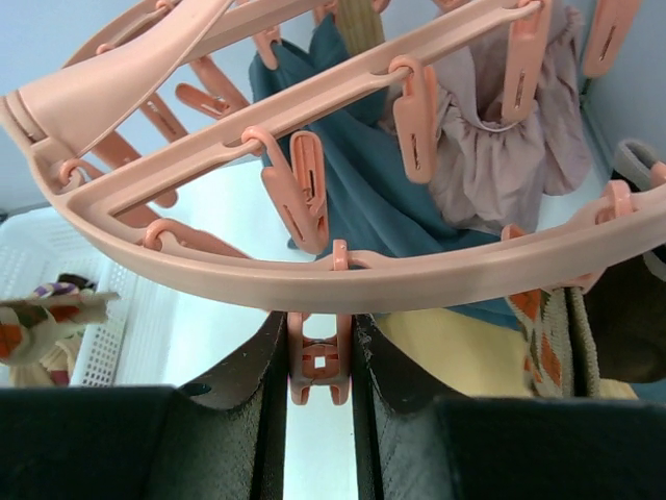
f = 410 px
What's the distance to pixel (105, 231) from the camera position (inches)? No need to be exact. Approximately 5 in.
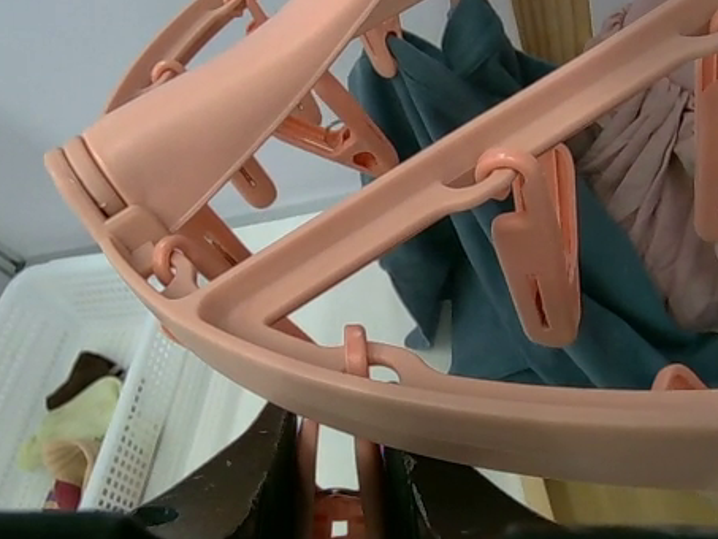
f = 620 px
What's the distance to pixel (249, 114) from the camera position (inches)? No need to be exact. Approximately 6 in.
